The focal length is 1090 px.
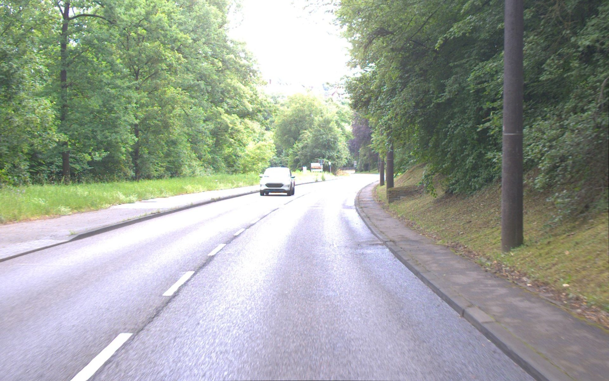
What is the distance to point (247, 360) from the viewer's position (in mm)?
8770

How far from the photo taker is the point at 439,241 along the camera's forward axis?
22.1m

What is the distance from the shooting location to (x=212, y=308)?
39.7 ft

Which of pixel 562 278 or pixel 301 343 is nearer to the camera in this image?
pixel 301 343

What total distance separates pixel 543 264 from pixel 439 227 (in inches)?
438

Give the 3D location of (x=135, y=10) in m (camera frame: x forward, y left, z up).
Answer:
(57.55, 8.81, 9.24)

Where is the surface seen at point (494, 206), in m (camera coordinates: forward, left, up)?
(25.13, -4.45, -0.45)

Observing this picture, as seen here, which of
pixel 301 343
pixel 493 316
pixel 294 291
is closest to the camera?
pixel 301 343

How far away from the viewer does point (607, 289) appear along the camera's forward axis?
11.6 meters

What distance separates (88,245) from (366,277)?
26.7 feet

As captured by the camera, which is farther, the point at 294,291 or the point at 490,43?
the point at 490,43

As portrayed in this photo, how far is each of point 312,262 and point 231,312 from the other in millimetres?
6463

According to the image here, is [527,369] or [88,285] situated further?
[88,285]

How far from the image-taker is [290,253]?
65.8ft

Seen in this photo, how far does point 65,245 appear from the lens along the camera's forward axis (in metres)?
21.7

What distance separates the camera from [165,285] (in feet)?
47.0

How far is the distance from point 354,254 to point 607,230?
5764 mm

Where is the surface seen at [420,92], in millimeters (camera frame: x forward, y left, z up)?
(28305, -3070, 2438)

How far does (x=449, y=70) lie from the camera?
2930 centimetres

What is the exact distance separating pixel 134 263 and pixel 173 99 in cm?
5515

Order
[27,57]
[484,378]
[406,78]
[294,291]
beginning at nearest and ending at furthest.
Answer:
1. [484,378]
2. [294,291]
3. [406,78]
4. [27,57]

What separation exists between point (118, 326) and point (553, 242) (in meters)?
7.87

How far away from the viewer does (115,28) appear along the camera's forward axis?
2368 inches
